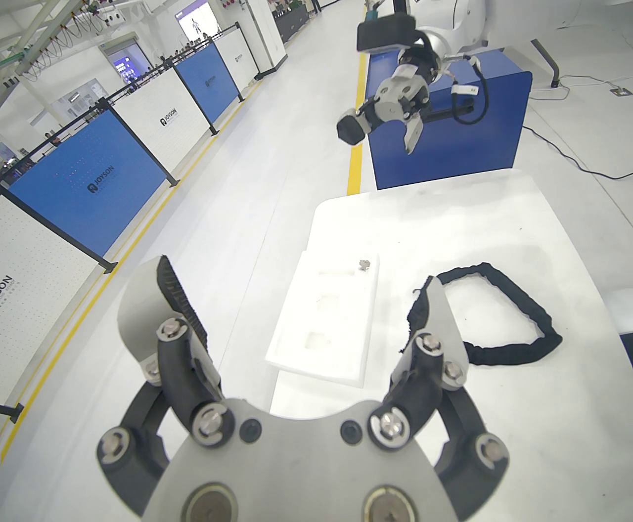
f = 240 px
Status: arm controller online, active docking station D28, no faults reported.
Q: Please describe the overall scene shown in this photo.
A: A robotic gripper is positioned over a white work surface that holds a flat white block and a black fabric-like loop. Another robotic arm is visible beyond the work surface, near a blue box-like structure. Blue and white partition panels line a pale floor marked with yellow lines.
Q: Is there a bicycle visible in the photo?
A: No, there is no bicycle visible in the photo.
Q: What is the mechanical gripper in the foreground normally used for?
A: Grasping and holding objects
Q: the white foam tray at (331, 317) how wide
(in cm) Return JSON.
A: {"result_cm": 20.4}
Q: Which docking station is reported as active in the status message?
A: Docking station D28
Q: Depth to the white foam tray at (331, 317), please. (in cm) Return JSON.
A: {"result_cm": 50.9}
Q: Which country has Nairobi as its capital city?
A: Nairobi is the capital city of Kenya.
